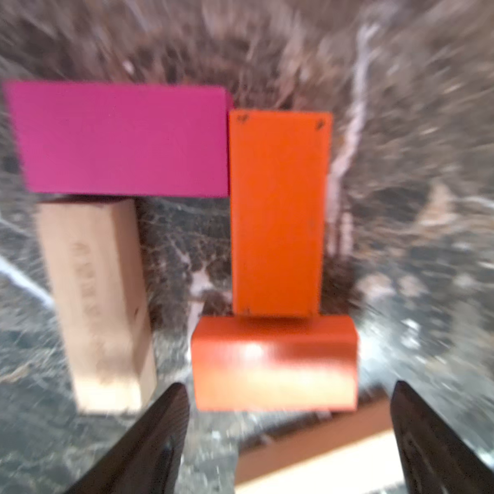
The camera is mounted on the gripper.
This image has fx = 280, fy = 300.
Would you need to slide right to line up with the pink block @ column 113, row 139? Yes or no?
No.
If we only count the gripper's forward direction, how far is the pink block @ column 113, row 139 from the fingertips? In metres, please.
About 0.021 metres.
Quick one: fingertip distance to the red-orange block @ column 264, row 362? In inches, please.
About 0.5 inches.
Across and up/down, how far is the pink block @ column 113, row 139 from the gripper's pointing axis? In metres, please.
0.049 metres to the left; 0.076 metres up.
